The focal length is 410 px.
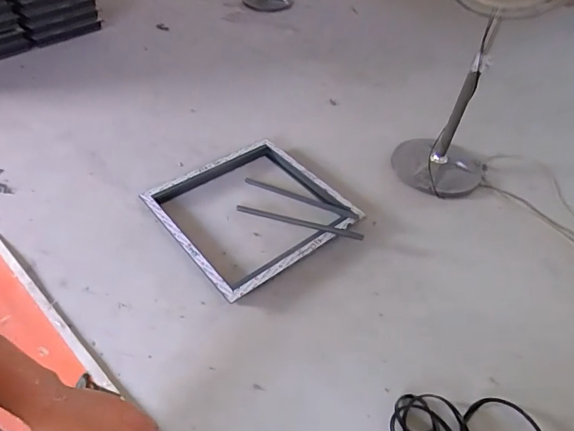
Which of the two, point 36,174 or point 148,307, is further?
point 36,174

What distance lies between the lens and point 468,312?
1530 mm

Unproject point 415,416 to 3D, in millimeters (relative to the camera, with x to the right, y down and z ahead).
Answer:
(396, 623, 1301)

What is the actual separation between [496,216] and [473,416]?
91.1 cm

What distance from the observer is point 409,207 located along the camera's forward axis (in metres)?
1.957

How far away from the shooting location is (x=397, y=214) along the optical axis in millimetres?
1924

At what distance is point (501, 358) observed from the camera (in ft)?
4.723

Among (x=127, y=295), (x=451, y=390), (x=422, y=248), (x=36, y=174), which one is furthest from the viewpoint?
(x=36, y=174)

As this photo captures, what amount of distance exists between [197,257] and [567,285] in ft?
4.720

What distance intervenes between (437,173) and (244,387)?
1.377m

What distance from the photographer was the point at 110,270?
1.582 m

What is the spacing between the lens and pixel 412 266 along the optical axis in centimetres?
167.8

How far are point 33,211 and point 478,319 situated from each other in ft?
6.239

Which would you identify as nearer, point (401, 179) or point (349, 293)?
point (349, 293)

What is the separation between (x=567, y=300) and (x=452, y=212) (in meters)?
0.533

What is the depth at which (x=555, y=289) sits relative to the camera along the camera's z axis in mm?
1651

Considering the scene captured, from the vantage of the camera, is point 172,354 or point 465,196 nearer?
point 172,354

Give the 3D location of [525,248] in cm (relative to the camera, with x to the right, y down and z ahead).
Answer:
(97.8, 13.8, 176.4)

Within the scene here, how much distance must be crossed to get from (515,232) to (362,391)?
1.008m

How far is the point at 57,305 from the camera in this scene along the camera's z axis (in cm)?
144.6

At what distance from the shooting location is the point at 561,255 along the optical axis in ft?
5.784

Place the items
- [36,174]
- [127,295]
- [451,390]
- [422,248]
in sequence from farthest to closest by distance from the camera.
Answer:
1. [36,174]
2. [422,248]
3. [127,295]
4. [451,390]

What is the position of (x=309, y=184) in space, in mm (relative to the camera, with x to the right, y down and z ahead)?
(102, -147, 1955)
